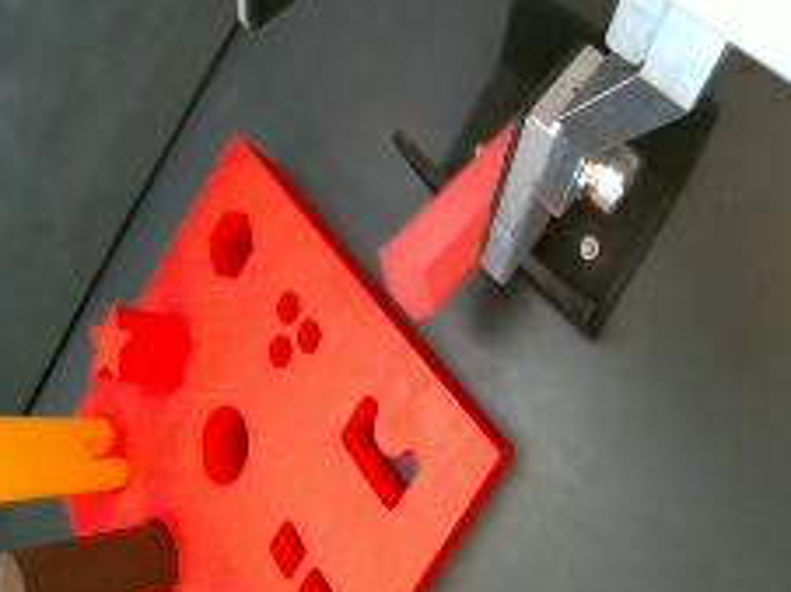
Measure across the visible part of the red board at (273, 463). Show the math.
Actual span ≈ 21.7 cm
Edges: (94, 333), (428, 576)
Span in pixels = √((428 - 94)² + (576 - 333)²) = 413 px
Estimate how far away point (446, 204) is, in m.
0.250
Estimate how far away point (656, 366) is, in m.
0.288
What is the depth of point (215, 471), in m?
0.346
